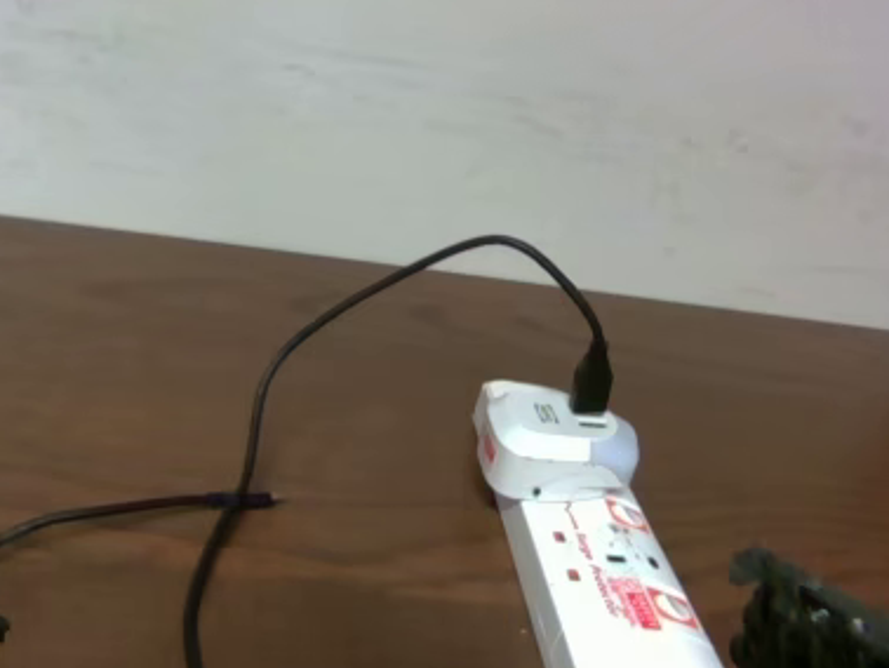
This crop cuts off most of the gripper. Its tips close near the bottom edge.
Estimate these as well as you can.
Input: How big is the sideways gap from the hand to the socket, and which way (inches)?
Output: Approximately 3.9 inches right.
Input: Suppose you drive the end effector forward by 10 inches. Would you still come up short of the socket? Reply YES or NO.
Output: NO
